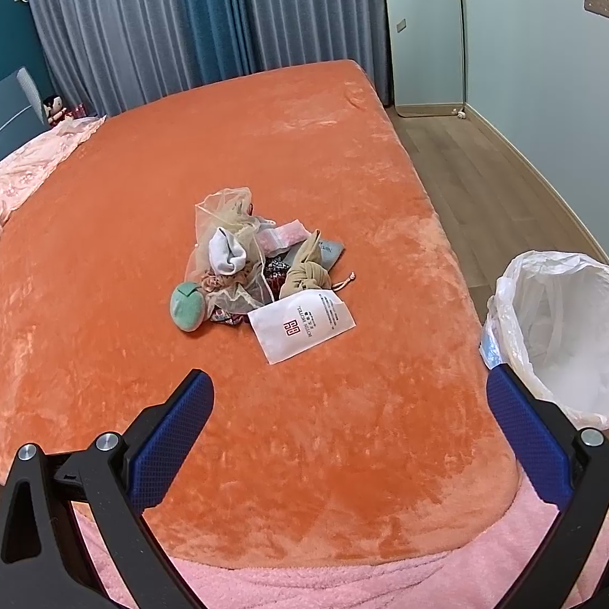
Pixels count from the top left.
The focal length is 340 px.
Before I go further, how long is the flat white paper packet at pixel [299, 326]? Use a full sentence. Along its longest axis, the flat white paper packet at pixel [299, 326] measures 0.108 metres.
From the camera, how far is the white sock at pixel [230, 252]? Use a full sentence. The white sock at pixel [230, 252] is at a depth of 0.419 metres.
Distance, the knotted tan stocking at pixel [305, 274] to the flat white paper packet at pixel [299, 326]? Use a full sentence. The knotted tan stocking at pixel [305, 274] and the flat white paper packet at pixel [299, 326] sit about 0.067 metres from each other.
